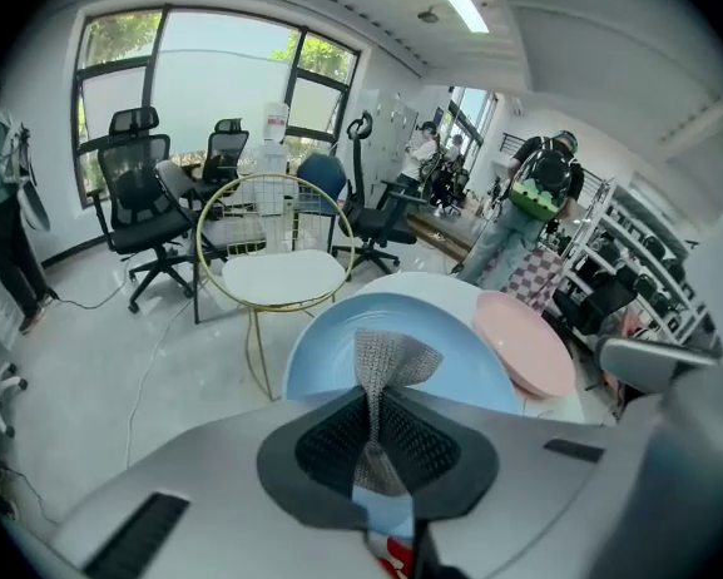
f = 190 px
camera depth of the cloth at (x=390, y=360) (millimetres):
96
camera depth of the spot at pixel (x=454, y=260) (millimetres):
2414
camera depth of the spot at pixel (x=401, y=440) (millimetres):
77
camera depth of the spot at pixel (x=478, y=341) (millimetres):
231
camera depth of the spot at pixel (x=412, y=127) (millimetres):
2449
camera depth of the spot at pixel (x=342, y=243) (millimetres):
1927
